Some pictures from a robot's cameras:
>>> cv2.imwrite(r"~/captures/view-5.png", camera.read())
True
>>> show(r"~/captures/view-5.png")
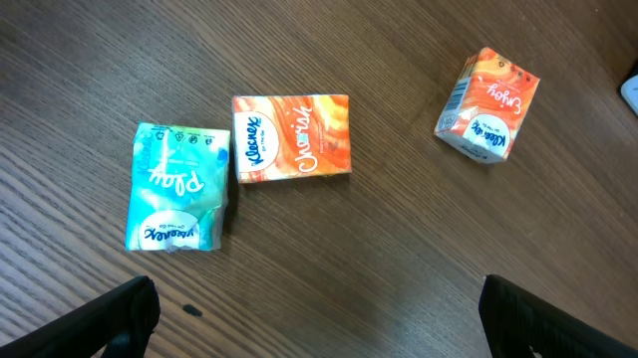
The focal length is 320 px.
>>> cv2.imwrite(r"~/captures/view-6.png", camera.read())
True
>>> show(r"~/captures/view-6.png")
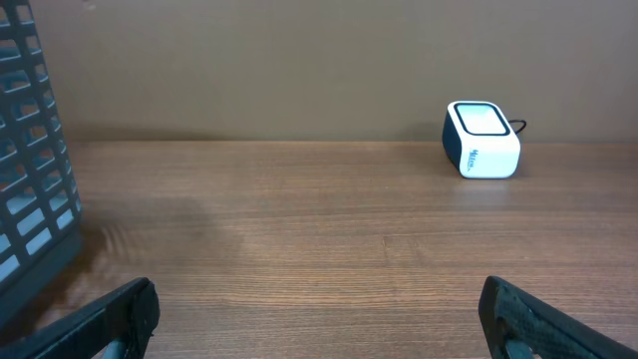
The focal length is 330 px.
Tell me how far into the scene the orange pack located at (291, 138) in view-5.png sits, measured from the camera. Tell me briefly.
19.7 centimeters, roughly.
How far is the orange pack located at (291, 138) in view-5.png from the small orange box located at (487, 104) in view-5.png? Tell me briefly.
Close to 14.8 centimeters.
